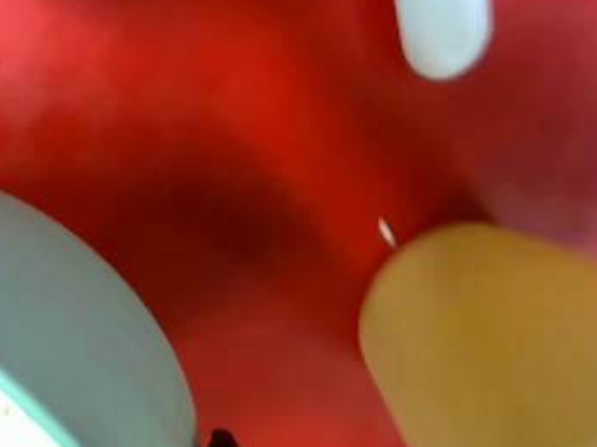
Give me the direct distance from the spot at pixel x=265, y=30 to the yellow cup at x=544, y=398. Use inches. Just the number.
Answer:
3.7
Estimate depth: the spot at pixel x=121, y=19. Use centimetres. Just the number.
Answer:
12.1
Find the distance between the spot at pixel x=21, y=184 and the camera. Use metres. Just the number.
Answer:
0.126
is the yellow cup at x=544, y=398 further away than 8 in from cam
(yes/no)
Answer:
No.
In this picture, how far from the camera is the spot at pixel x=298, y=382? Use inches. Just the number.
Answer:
6.8
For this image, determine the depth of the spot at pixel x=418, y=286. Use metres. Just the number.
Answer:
0.151
